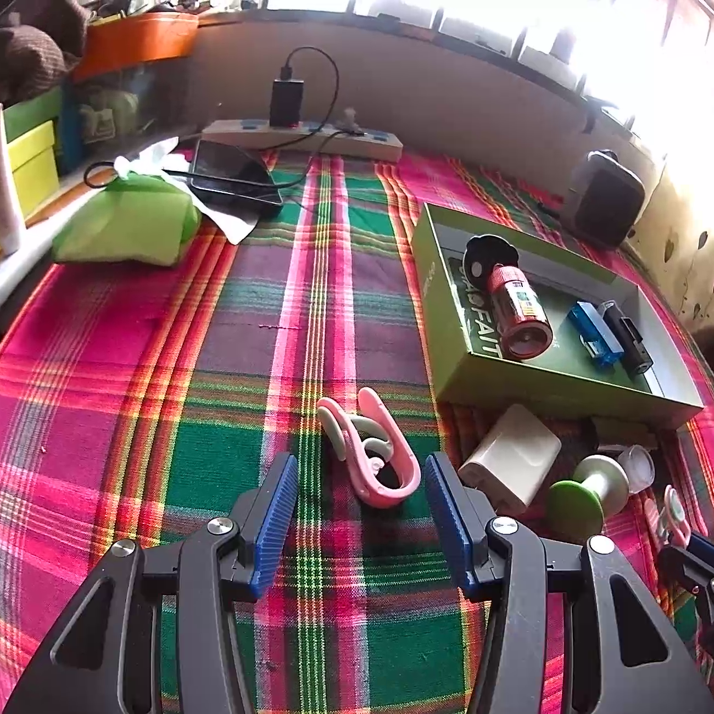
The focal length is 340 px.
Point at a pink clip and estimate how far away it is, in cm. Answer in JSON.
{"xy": [388, 442], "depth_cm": 12.8}
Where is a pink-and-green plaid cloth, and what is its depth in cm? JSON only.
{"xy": [141, 395], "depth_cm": 13.0}
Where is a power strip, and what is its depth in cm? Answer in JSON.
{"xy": [236, 132], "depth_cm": 31.1}
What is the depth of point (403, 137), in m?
0.458
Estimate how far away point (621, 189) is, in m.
0.305
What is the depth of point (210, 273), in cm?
18.4
